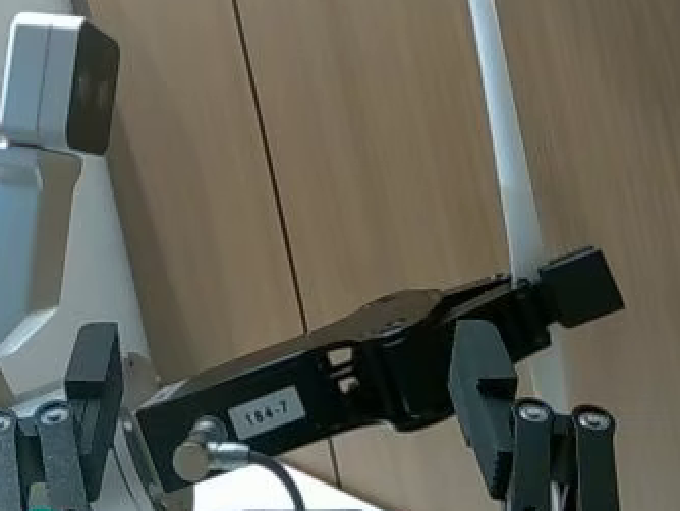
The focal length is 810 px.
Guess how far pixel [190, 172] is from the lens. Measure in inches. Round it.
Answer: Around 27 in.
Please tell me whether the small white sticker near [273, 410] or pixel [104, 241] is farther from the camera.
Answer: Pixel [104, 241].
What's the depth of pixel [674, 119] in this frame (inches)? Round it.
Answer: Around 13 in.
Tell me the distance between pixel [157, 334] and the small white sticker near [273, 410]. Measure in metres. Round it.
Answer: Around 0.62 m.
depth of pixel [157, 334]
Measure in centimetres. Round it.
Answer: Around 84 cm.
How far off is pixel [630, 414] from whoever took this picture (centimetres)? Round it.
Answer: Around 39 cm.
